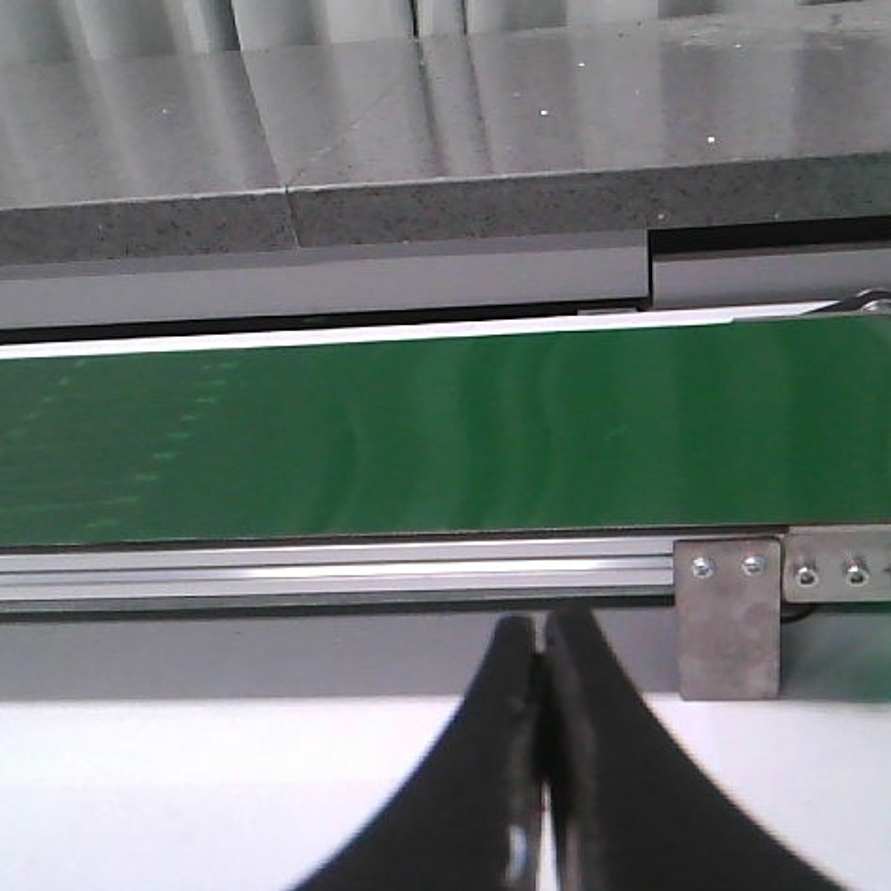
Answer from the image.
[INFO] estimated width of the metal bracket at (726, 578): 32mm.
